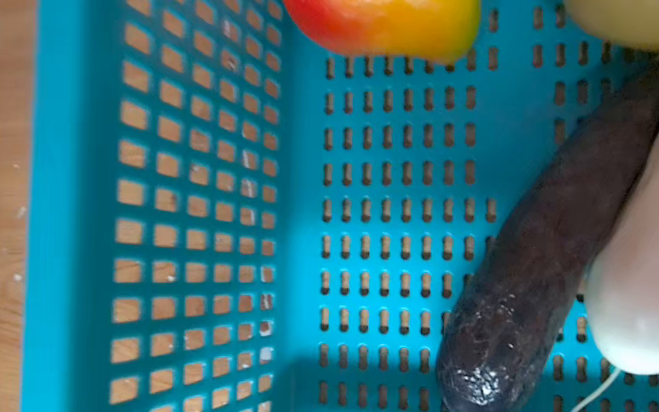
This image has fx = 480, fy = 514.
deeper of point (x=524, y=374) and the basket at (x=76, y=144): point (x=524, y=374)
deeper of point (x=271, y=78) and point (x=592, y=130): point (x=271, y=78)
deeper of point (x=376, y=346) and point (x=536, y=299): point (x=376, y=346)
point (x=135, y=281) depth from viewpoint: 14 centimetres
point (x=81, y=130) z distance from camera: 13 centimetres
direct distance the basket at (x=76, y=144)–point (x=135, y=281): 4 centimetres
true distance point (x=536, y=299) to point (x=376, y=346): 8 centimetres
